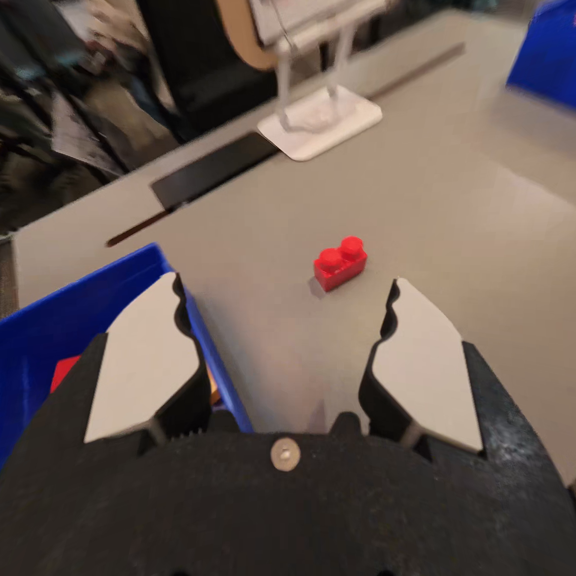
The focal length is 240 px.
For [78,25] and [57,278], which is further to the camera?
[78,25]

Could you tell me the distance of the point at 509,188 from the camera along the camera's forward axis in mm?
373

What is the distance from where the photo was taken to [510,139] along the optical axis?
421 mm

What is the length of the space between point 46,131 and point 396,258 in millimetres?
2643

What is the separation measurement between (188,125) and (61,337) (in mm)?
1081

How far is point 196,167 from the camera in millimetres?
496

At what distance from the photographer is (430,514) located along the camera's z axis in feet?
0.138

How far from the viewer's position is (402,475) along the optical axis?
4.7cm

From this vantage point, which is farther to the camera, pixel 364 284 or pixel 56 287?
pixel 56 287

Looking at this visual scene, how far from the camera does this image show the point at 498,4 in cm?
222.6

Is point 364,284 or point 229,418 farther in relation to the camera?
point 364,284

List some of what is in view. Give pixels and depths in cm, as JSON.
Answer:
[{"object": "red two-stud mega block", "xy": [339, 265], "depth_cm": 29.8}, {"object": "white stand", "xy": [321, 124], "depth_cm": 49.3}]

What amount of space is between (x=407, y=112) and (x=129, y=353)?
0.634 meters

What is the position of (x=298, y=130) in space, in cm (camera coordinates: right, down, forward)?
(2.1, -32.8, 50.4)

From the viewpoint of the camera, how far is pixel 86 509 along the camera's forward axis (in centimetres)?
4.2

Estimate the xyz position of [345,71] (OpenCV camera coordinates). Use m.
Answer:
(0.141, -0.535, 0.597)

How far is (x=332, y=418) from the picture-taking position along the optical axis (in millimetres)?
261

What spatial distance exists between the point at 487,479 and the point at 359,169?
1.539 ft
